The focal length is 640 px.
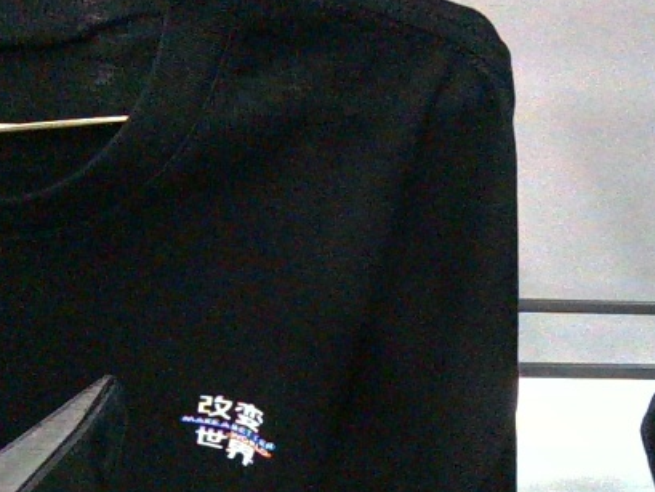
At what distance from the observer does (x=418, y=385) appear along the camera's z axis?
0.922ft

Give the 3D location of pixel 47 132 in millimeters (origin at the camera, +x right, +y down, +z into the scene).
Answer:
(-102, -41, 233)

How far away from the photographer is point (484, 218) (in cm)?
23.9

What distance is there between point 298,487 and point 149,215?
0.174 m

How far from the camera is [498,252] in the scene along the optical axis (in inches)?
9.59

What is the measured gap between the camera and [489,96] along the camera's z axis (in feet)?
0.721

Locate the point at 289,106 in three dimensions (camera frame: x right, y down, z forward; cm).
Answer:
(-1.3, -4.7, 21.9)

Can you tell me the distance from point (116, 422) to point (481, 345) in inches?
7.50

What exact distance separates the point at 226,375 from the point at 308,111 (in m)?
0.129

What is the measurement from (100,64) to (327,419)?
187 mm

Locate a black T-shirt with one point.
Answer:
(337, 212)

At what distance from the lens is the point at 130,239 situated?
9.38 inches

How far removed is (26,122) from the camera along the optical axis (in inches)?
9.15

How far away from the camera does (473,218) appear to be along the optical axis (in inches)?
9.44

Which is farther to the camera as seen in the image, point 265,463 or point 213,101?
point 265,463

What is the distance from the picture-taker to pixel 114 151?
206 mm

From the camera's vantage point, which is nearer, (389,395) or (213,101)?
(213,101)
